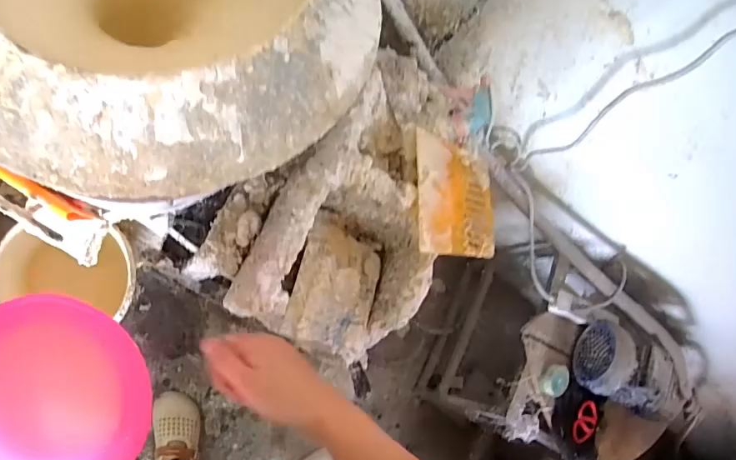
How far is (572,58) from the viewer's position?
2.230 ft

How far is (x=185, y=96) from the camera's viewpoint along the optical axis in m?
0.40

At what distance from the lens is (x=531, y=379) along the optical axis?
1.03 meters

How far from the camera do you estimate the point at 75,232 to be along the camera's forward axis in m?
0.71

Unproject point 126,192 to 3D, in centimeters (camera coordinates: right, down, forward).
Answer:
(-20.2, -3.5, 40.3)

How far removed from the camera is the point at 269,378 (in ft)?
1.29

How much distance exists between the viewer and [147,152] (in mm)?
402

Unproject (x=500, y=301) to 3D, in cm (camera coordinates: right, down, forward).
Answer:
(34.7, 16.7, 128.3)

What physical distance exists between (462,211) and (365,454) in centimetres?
34.3

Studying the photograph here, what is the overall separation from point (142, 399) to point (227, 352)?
9.0 centimetres

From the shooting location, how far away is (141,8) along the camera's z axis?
1.681 feet

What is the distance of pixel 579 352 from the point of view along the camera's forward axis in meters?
1.04

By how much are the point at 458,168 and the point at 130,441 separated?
19.75 inches

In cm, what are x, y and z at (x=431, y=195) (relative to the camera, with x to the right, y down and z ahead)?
(7.9, -4.2, 62.5)

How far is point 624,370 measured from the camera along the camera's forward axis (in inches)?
37.42
